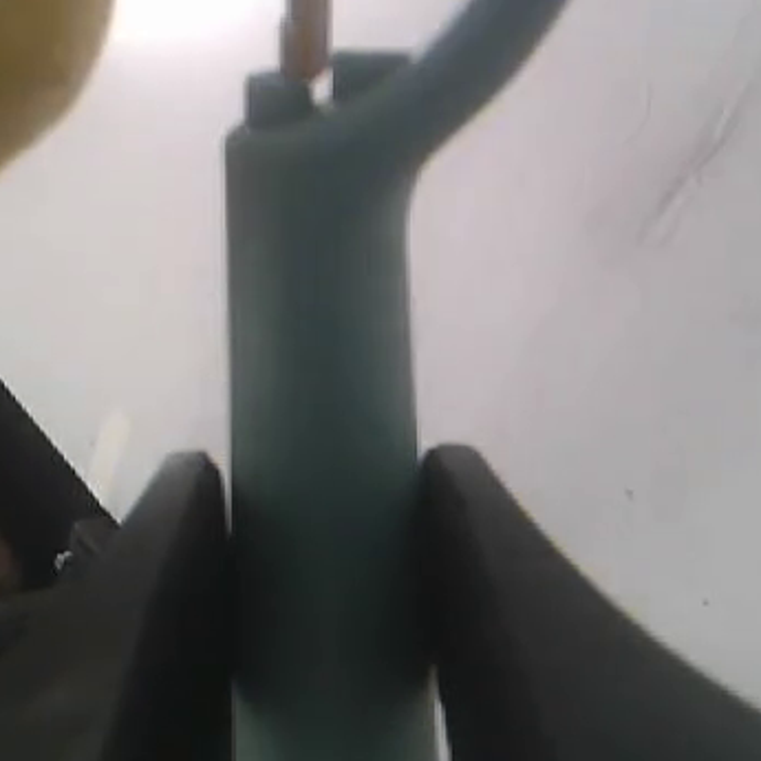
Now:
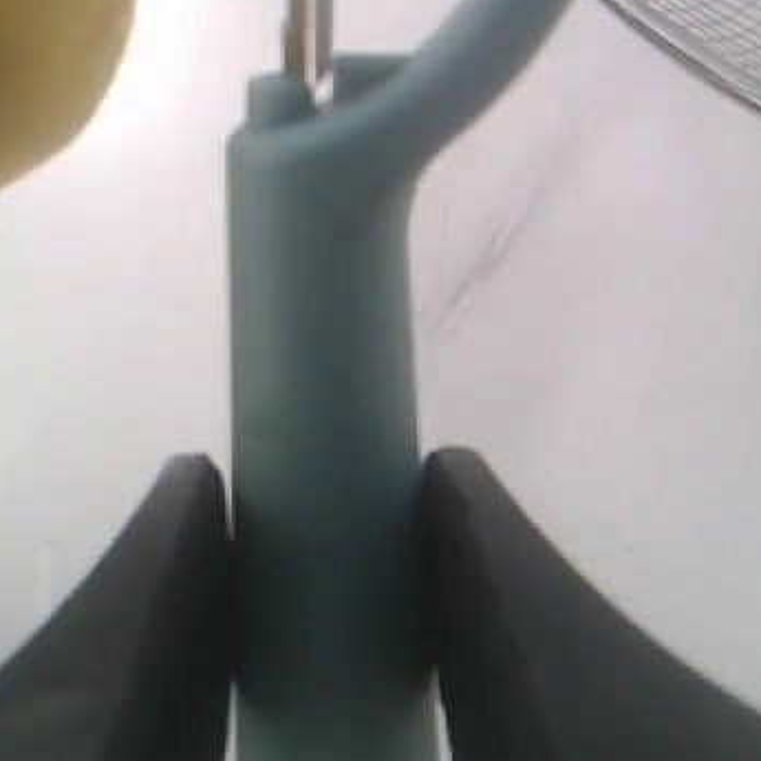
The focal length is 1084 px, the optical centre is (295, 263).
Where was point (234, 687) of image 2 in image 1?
moved
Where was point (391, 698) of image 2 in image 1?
moved
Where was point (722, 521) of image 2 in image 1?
out of view
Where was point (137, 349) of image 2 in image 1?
hidden
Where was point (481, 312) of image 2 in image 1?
[700, 211]
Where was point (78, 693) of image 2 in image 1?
on the gripper
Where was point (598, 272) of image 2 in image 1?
out of view
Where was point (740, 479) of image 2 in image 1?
out of view
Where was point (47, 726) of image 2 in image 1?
on the gripper
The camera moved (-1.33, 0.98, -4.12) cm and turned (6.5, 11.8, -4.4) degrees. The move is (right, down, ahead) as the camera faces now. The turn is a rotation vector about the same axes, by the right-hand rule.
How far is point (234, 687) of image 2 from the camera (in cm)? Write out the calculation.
Match in image 1: it moved, so can't triangulate
Estimated depth ≈ 11.0 cm
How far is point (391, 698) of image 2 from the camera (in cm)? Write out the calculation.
Match in image 1: it moved, so can't triangulate
Estimated depth ≈ 10.4 cm
